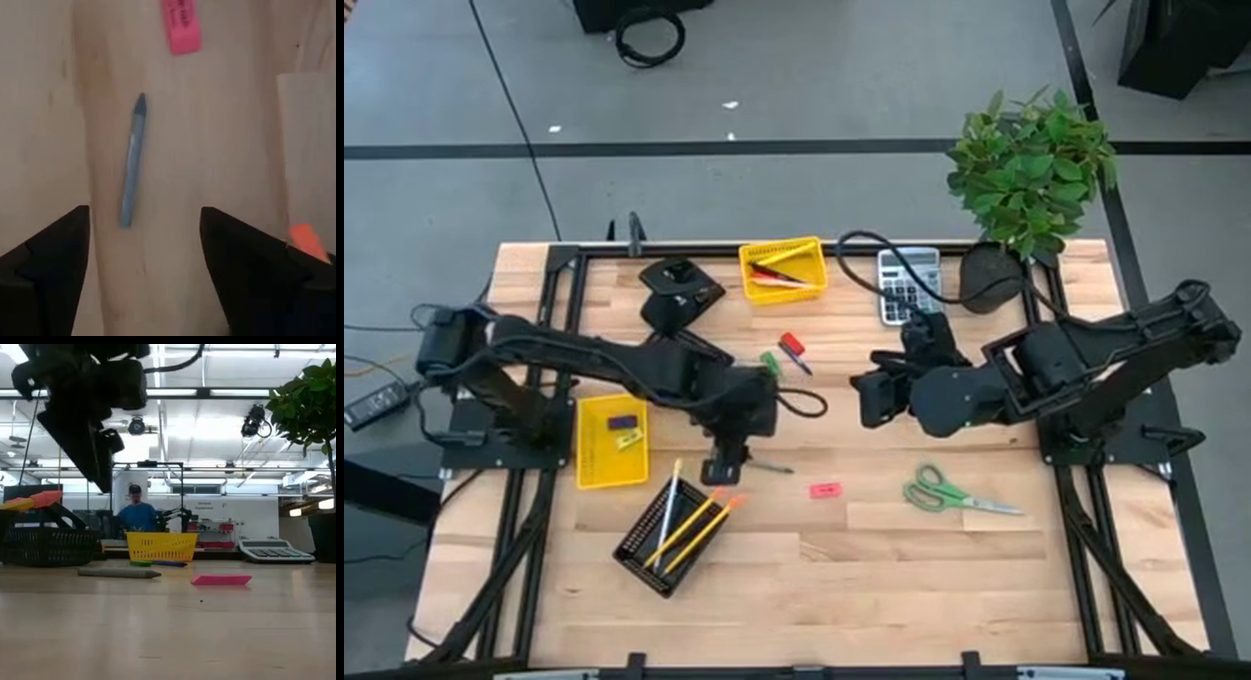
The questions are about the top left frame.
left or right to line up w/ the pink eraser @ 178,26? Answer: Right
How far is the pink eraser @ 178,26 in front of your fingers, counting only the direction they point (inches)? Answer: Roughly 5.2 inches
